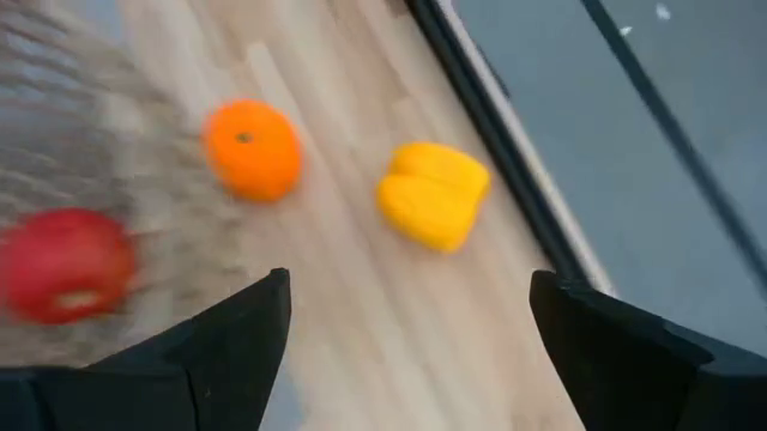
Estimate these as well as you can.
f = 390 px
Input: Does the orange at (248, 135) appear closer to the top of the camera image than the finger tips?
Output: yep
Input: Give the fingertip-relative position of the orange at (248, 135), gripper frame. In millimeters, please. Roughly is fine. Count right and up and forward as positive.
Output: [-107, 11, 189]
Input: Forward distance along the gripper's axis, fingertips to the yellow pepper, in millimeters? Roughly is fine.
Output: 169
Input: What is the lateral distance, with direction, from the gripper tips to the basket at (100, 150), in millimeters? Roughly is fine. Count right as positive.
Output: -233
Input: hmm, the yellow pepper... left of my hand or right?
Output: right
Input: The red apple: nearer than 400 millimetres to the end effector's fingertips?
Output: yep
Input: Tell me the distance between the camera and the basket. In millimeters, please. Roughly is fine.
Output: 305
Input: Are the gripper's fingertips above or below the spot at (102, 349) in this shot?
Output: above
